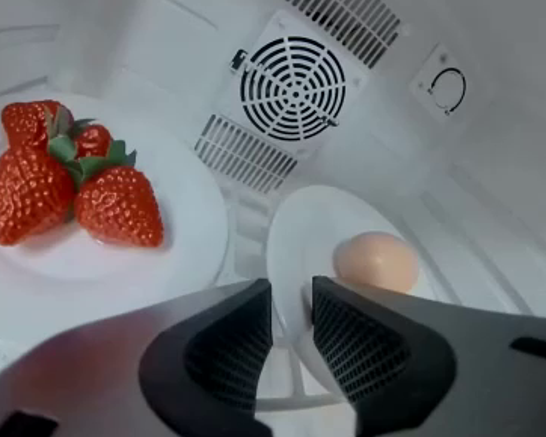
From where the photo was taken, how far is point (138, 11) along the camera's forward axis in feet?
0.34

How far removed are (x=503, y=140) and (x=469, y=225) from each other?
8.4 cm

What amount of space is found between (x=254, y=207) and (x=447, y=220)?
18.7cm

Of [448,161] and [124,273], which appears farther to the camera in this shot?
[448,161]

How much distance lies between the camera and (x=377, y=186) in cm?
22.0

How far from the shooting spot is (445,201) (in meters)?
0.18

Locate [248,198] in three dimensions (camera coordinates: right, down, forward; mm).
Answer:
(-25, -20, 223)

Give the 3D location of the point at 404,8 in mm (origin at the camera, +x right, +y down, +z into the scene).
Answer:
(97, -151, 106)

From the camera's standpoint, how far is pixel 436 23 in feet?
0.36

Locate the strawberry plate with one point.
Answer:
[184,219]

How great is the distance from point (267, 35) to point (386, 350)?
173 mm

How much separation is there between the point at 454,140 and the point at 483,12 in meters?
0.13

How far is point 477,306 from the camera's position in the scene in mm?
138

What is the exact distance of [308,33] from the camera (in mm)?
117

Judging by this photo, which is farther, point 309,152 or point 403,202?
point 403,202

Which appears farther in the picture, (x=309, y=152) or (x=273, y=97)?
(x=309, y=152)

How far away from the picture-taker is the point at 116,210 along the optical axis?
2.96 inches

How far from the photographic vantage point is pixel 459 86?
0.15 m
